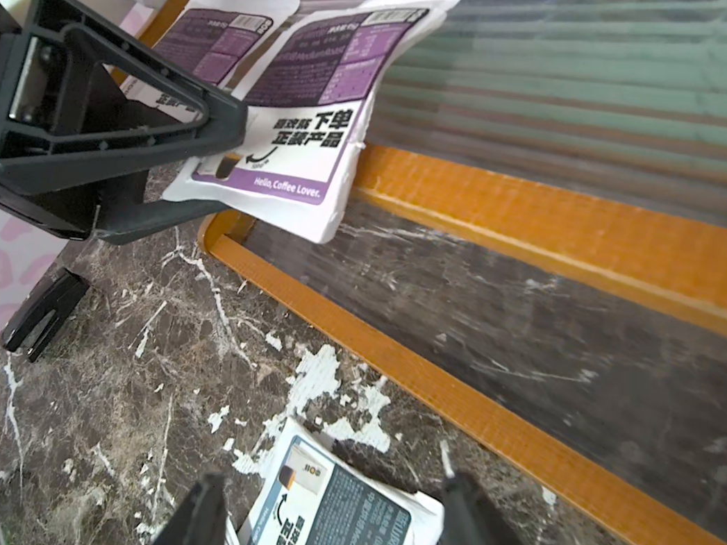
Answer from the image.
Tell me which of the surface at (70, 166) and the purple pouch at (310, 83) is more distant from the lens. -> The purple pouch at (310, 83) is the more distant one.
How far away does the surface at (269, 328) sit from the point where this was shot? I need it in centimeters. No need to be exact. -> I'd estimate 38 cm.
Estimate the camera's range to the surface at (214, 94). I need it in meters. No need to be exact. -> Looks like 0.16 m.
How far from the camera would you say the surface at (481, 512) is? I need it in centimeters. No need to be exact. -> I'd say 9 cm.
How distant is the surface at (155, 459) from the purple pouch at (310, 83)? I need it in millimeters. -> The distance is about 314 mm.
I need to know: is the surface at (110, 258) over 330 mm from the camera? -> yep
